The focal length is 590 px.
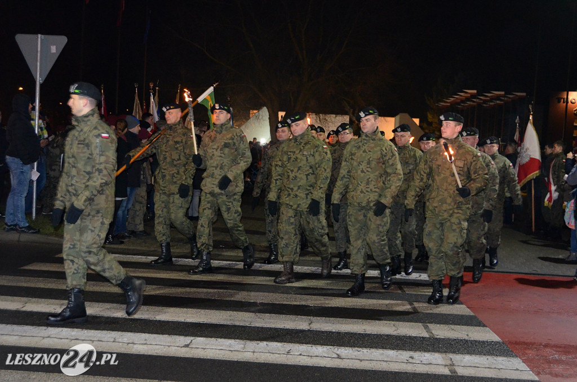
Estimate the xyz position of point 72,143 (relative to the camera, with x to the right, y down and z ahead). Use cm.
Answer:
(-204, -45, 559)

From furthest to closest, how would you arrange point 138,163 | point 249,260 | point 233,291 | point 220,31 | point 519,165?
1. point 220,31
2. point 519,165
3. point 138,163
4. point 249,260
5. point 233,291

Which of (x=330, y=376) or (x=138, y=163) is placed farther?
(x=138, y=163)

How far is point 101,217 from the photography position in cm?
564

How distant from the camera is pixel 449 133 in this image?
705 centimetres

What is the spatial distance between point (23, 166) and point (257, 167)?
39.9 feet

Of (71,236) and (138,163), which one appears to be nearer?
(71,236)

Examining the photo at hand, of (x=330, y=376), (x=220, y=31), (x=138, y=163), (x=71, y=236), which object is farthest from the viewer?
(x=220, y=31)

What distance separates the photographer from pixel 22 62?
40.5m

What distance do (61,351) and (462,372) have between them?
3238 millimetres

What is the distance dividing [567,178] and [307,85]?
23165 millimetres

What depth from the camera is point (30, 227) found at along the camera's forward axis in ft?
33.0

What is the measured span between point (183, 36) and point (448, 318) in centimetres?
2789

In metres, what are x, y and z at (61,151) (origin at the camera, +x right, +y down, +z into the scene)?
(-4.90, -0.84, 12.73)

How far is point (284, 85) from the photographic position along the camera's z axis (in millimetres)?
32281

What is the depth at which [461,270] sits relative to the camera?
277 inches

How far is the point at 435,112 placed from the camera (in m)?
67.4

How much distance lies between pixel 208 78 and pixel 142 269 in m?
25.2

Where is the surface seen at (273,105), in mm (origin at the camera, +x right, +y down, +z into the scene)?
(-822, -4698, 32469)

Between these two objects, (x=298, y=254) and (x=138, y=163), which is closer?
(x=298, y=254)

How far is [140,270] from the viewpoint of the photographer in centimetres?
806

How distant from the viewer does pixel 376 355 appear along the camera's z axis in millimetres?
5035

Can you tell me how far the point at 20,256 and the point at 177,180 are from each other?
2595 mm
